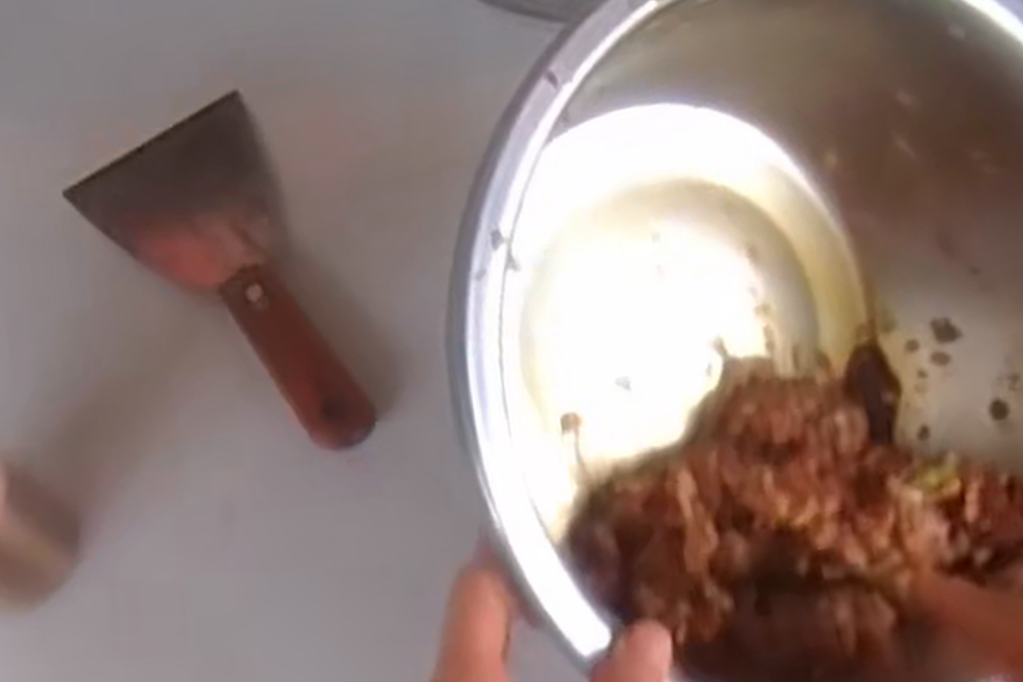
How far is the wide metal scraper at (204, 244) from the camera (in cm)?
59.9
